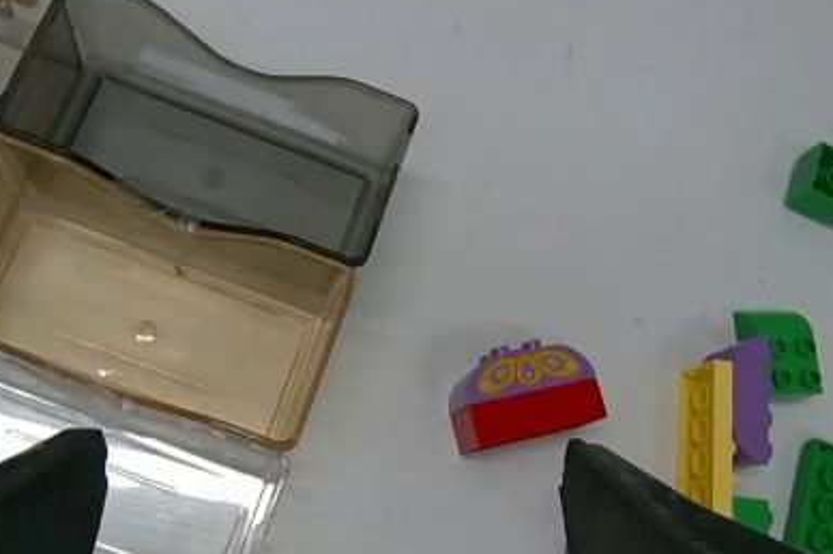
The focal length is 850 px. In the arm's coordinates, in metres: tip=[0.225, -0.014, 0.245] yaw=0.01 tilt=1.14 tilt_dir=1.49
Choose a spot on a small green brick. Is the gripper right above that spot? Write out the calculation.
Small green brick: at (831, 475)
Spot straight below the gripper: (252, 526)
Gap right in the image: about 0.288 m
Gap up in the image: about 0.029 m
Image right, in the arm's axes = (cos(yaw), sin(yaw)) = (cos(0.01), sin(0.01)) = (1.000, 0.010)
Image up, in the arm's axes = (-sin(yaw), cos(yaw)) = (-0.010, 1.000)
Move = gap right * image right + gap up * image up = 0.288 * (1.000, 0.010) + 0.029 * (-0.010, 1.000) = (0.288, 0.032) m
Target = tip + move = (0.225, -0.014) + (0.288, 0.032) = (0.513, 0.018) m
Length of the move = sqrt(0.288^2 + 0.032^2) = 0.290 m
Lined up (within 0.02 m)? 0.290 >= 0.02, so no
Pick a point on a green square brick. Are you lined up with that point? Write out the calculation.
Green square brick: at (788, 336)
Spot straight below the gripper: (252, 526)
Gap right in the image: about 0.265 m
Gap up in the image: about 0.098 m
Image right, in the arm's axes = (cos(yaw), sin(yaw)) = (cos(0.01), sin(0.01)) = (1.000, 0.010)
Image up, in the arm's axes = (-sin(yaw), cos(yaw)) = (-0.010, 1.000)
Move = gap right * image right + gap up * image up = 0.265 * (1.000, 0.010) + 0.098 * (-0.010, 1.000) = (0.264, 0.101) m
Target = tip + move = (0.225, -0.014) + (0.264, 0.101) = (0.489, 0.087) m
Length of the move = sqrt(0.264^2 + 0.101^2) = 0.283 m
Lined up (within 0.02 m)? 0.283 >= 0.02, so no
